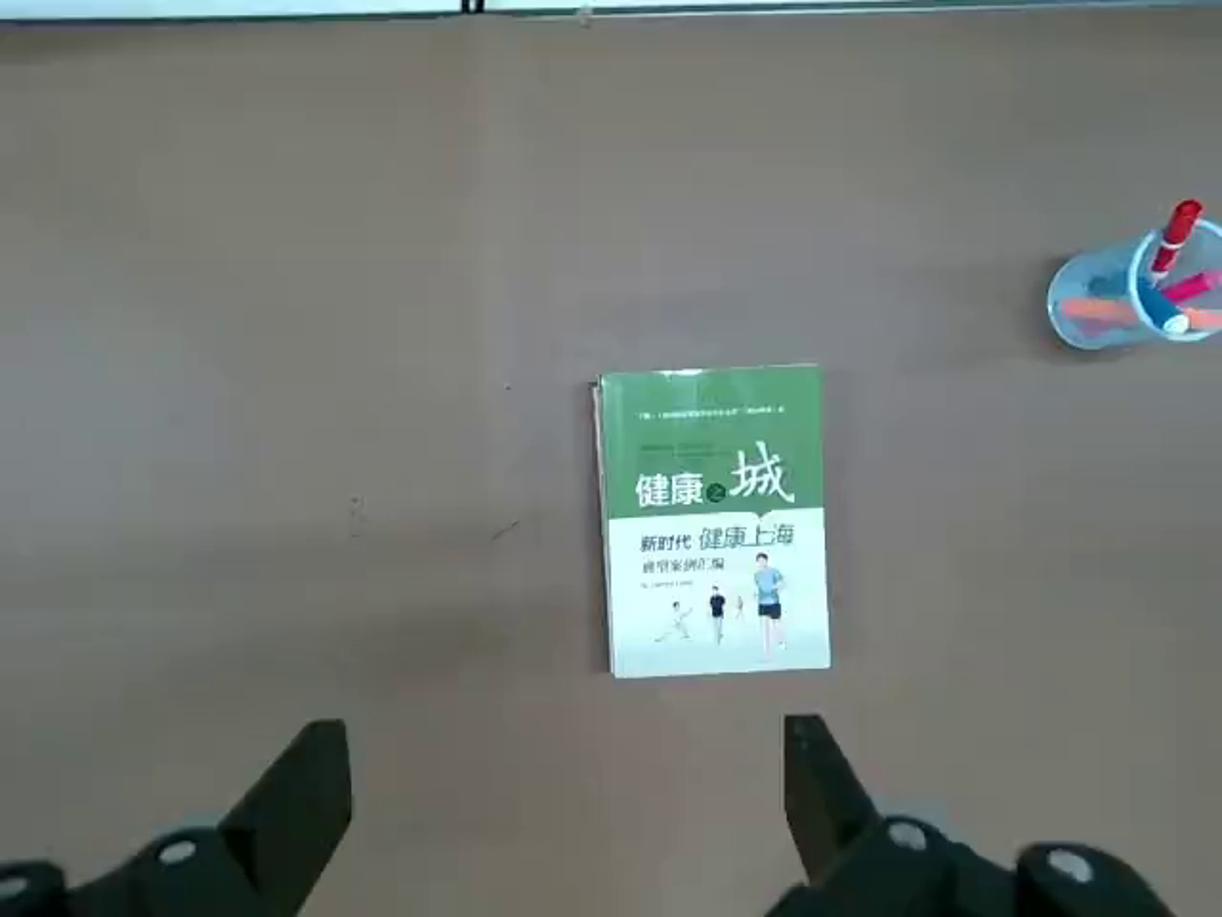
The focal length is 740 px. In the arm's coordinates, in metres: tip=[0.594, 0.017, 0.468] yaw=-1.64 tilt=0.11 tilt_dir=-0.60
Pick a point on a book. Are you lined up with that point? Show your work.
Book: pixel (711, 453)
Going straight down, the gripper lands at: (573, 517)
Gap right in the image ≈ 0.107 m
Gap up in the image ≈ 0.052 m
Image right, in the arm's axes = (cos(yaw), sin(yaw)) = (cos(-1.64), sin(-1.64)) = (-0.069, -0.998)
Image up, in the arm's axes = (-sin(yaw), cos(yaw)) = (0.998, -0.069)
Move = gap right × image right + gap up × image up = 0.107 × (-0.069, -0.998) + 0.052 × (0.998, -0.069) = (0.045, -0.110) m
Target = tip + move = (0.594, 0.017) + (0.045, -0.110) = (0.639, -0.093) m
Distance to move = √(0.045² + (-0.110)²) = 0.119 m
Lined up (within 0.02 m)? 0.119 ≥ 0.02, so no
